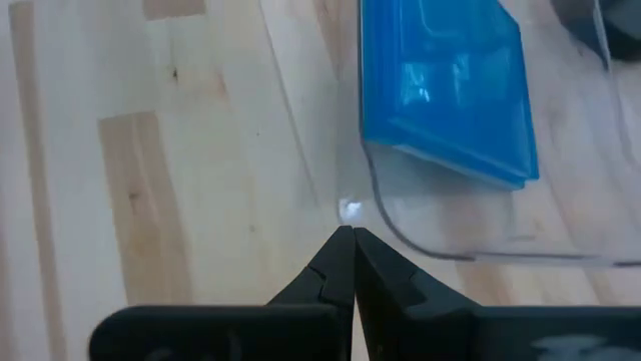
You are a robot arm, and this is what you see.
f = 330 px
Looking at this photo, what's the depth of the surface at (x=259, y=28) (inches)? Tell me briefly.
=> Looking through the camera, the surface at (x=259, y=28) is about 10.4 inches away.
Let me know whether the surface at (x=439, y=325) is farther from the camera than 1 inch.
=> yes
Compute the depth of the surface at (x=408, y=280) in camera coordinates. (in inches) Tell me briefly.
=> The camera is separated from the surface at (x=408, y=280) by 2.7 inches.
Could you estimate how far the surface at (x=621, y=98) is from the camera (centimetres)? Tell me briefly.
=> The surface at (x=621, y=98) has a depth from the camera of 31.9 centimetres.
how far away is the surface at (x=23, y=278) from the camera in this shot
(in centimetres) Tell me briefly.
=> The range from the camera to the surface at (x=23, y=278) is 19.4 centimetres.
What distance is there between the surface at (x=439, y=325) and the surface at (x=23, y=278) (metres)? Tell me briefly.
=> The estimated distance from the surface at (x=23, y=278) to the surface at (x=439, y=325) is 0.248 metres.
